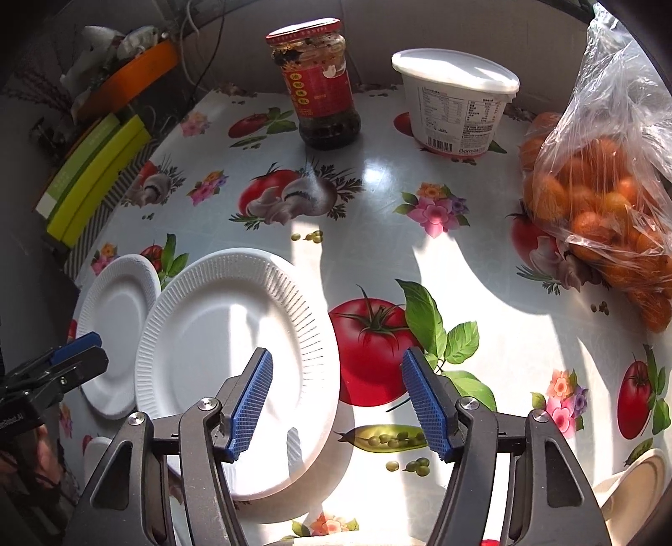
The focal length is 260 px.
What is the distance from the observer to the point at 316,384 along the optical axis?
0.14m

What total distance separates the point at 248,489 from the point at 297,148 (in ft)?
1.02

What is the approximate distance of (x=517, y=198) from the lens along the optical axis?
0.580 ft

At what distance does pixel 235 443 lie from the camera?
0.216 ft

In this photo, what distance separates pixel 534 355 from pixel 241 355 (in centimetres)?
19.8

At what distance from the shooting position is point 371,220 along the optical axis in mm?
193

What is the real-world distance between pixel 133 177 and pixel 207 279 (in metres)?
0.41

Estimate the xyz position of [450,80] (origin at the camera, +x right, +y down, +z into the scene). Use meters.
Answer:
(0.087, -0.155, 0.134)

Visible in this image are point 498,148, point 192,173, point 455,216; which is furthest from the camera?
point 192,173

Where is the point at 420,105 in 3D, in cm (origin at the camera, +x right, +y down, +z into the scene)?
(7.6, -16.1, 18.1)

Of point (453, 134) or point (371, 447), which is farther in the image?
point (453, 134)

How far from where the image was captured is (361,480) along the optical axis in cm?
11.9

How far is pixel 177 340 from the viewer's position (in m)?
0.18

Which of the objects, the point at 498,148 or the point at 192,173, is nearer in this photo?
the point at 498,148

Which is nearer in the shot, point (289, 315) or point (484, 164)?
point (289, 315)

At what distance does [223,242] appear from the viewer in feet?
0.71

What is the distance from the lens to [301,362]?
153 millimetres

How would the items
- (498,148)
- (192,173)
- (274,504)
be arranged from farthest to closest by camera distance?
(192,173), (498,148), (274,504)

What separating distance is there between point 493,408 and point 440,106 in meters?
0.23

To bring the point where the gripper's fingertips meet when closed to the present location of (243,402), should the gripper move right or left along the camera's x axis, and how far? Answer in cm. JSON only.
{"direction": "left", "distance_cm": 3.3}

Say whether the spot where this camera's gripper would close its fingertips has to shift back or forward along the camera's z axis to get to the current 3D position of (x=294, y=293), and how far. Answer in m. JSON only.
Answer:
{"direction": "forward", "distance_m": 0.027}

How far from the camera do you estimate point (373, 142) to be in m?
0.24

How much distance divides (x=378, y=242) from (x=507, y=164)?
170 mm

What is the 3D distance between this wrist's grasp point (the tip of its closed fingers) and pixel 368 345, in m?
0.03

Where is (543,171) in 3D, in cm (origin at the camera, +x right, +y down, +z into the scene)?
(15.2, -8.4, 12.9)

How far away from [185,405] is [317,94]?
0.28 metres

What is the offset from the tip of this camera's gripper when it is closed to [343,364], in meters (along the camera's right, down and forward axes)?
(0.004, 0.012, 0.024)
